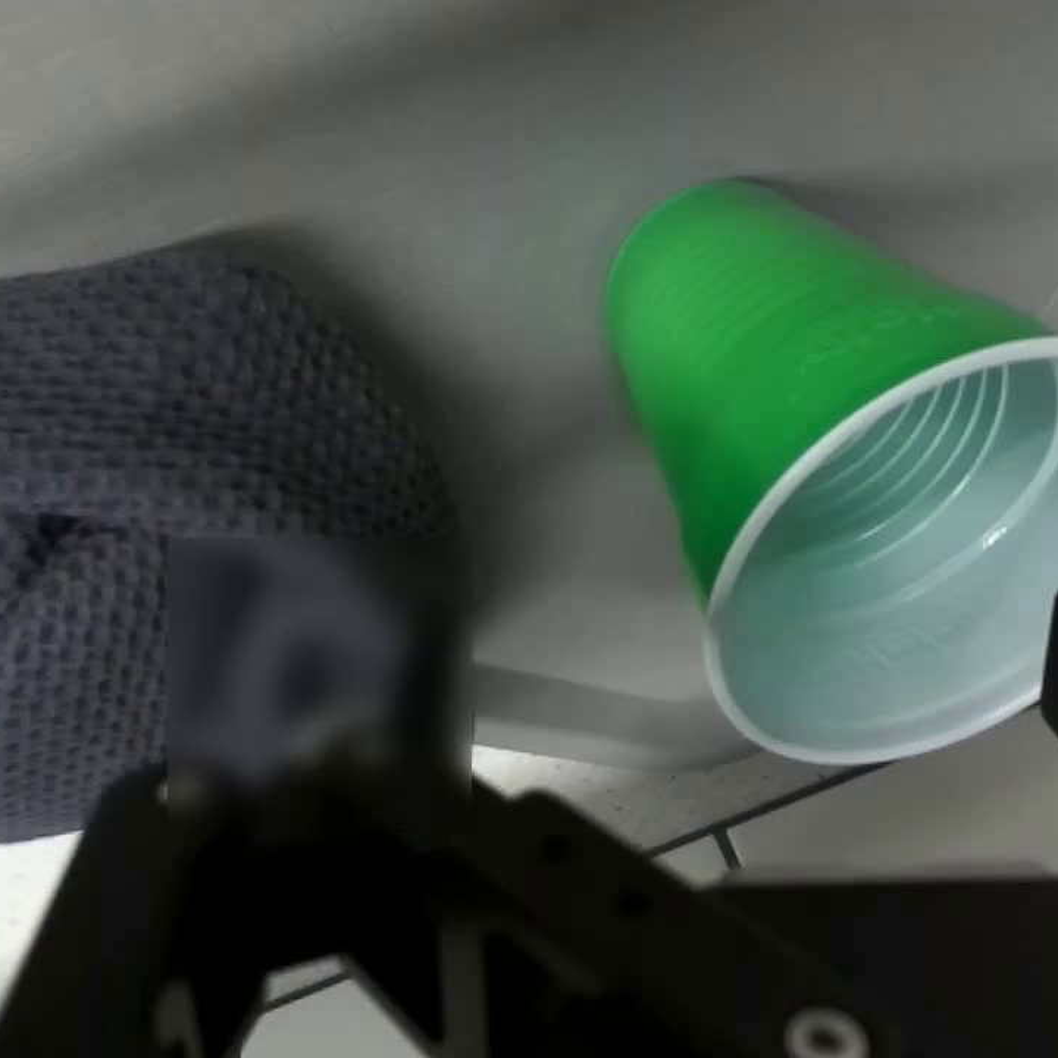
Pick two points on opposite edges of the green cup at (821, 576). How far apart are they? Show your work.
Real span: about 8.7 cm
Edge pixels: (751, 738), (949, 285)
Span in pixels = sqrt((949 - 751)^2 + (738 - 285)^2) = 494 px
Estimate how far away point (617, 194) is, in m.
0.255
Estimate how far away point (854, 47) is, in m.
0.250
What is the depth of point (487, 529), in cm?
30.6
